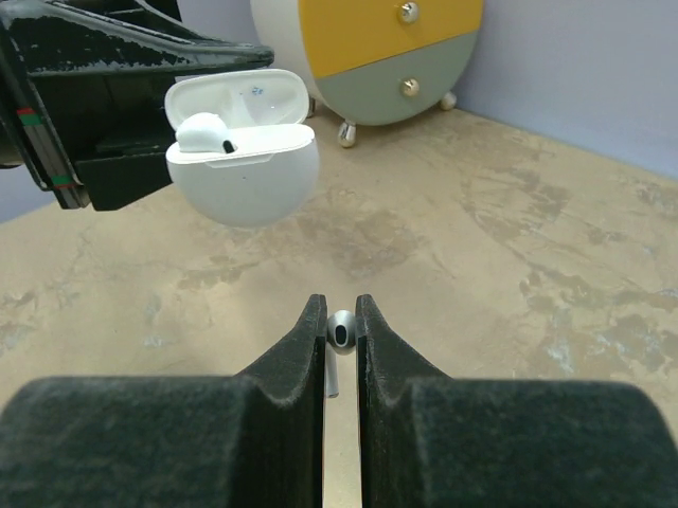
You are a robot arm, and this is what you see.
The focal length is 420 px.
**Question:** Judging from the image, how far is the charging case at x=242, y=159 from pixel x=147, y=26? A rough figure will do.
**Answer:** 4 in.

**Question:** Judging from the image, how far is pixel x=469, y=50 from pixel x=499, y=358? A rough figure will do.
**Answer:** 16 in.

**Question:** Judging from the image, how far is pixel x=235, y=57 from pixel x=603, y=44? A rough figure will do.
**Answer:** 17 in.

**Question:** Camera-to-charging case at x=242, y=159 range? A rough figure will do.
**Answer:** 5 in.

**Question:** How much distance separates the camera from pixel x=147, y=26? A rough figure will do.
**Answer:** 7 in.

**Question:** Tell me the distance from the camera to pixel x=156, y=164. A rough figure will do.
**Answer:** 6 in.

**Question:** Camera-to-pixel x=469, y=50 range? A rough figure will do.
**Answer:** 20 in.

